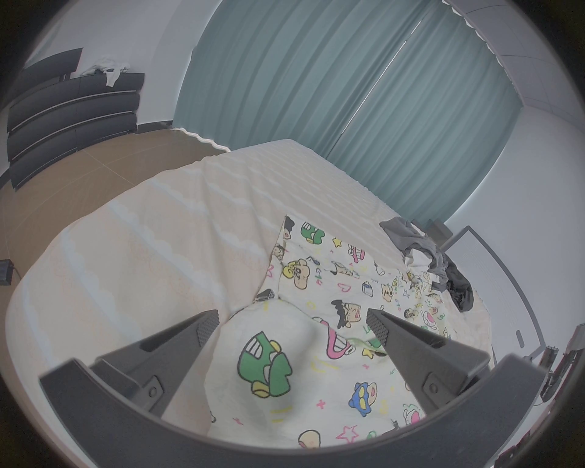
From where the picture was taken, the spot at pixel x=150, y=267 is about 11.7 centimeters away.
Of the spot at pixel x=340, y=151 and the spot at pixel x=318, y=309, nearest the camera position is the spot at pixel x=318, y=309.
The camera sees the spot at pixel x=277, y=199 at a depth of 32.1 centimeters.
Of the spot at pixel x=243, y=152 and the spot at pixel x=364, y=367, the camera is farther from the spot at pixel x=243, y=152.
